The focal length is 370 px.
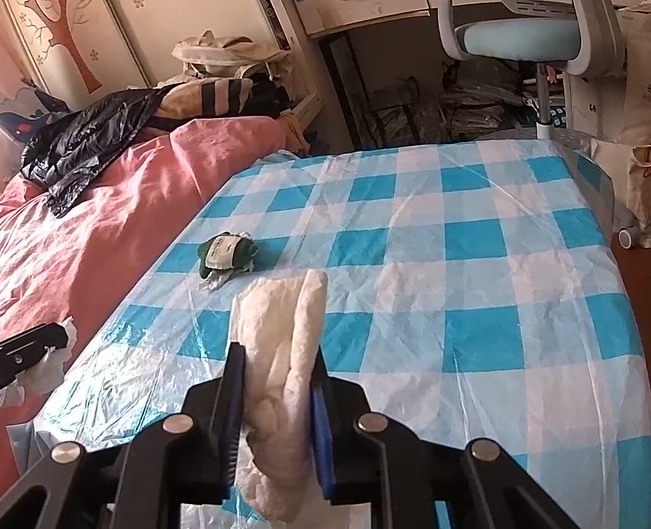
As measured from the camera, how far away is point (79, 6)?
0.961 m

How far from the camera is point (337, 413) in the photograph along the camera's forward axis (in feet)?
0.281

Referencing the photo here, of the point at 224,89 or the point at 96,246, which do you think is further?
the point at 224,89

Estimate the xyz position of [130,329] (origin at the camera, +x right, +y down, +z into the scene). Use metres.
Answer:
(-0.201, 0.069, 0.338)

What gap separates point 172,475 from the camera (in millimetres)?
61

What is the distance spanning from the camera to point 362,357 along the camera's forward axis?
0.808 ft

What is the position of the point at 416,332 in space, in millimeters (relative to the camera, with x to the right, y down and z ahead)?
(65, 48, 251)

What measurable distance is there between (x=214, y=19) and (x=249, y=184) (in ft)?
2.892

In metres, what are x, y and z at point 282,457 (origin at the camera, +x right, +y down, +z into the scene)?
(-0.011, 0.056, 0.096)

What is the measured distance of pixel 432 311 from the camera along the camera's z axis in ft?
0.856

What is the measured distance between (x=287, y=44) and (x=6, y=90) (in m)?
1.148

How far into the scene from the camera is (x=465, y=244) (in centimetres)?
30.6

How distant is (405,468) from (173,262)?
41.3 cm

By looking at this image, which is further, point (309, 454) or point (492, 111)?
point (492, 111)

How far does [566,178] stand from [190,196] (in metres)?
0.527

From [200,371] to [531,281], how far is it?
0.882ft

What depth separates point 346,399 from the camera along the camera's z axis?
9.2 centimetres

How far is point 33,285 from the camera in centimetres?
38.0

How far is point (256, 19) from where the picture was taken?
3.225 feet

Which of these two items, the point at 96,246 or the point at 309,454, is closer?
the point at 309,454

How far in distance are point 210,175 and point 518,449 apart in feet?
1.883

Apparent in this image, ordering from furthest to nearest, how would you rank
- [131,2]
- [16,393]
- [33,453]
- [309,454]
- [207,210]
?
[131,2] → [207,210] → [33,453] → [16,393] → [309,454]

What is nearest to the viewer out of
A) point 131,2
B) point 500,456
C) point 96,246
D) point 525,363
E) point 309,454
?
point 500,456
